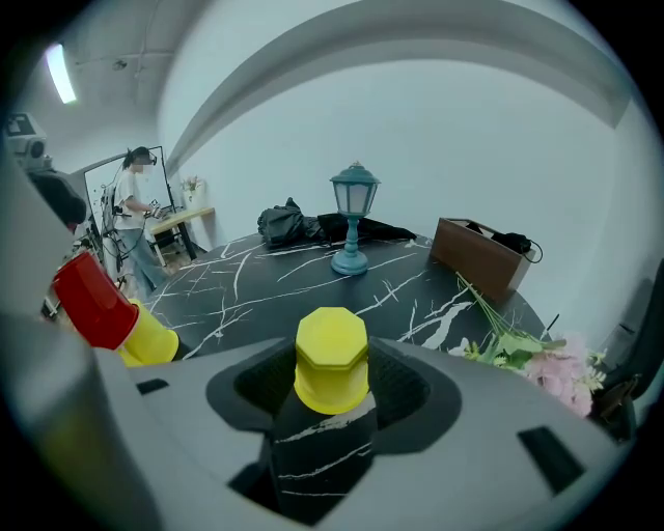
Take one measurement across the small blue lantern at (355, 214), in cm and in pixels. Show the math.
Real size ≈ 19.3 cm
Edges: (355, 162), (356, 274)
Size in the image = √((356 - 355)² + (274 - 162)²) = 112 px
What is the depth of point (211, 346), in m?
0.155
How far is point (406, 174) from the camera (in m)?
0.448
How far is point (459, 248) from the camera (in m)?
0.276
